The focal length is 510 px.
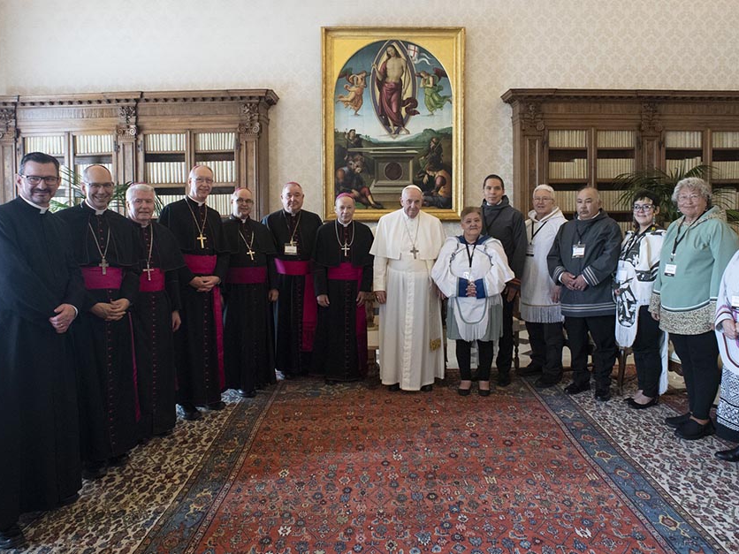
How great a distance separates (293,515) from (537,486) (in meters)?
1.35

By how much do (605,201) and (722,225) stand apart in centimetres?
379

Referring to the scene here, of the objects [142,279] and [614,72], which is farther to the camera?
[614,72]

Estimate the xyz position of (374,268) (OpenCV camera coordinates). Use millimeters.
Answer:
(50, -83, 4756)

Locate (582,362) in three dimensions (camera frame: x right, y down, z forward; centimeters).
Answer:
(190, 77, 447)

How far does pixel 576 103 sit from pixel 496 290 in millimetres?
3837

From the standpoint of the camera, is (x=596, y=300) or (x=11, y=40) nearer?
(x=596, y=300)

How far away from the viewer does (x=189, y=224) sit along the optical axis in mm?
4144

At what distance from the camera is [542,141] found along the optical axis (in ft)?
22.1

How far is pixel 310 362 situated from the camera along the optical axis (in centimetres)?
508

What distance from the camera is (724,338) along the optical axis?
3.02 metres

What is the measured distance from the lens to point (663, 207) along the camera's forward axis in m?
6.21

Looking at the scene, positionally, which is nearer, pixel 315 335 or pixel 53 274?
pixel 53 274

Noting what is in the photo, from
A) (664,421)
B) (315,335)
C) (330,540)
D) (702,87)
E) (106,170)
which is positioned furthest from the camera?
(702,87)

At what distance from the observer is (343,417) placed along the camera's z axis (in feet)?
13.0

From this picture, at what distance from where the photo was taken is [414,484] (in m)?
2.88

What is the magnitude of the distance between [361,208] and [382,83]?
174cm

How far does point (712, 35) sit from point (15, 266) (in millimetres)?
8540

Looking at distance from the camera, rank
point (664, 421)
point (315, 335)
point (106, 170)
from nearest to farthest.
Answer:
1. point (106, 170)
2. point (664, 421)
3. point (315, 335)

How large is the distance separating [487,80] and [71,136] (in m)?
5.67

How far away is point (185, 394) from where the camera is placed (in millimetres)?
4059

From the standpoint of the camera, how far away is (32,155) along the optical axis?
2.52m

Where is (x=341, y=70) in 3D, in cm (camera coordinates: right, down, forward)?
(-37, -283, 698)
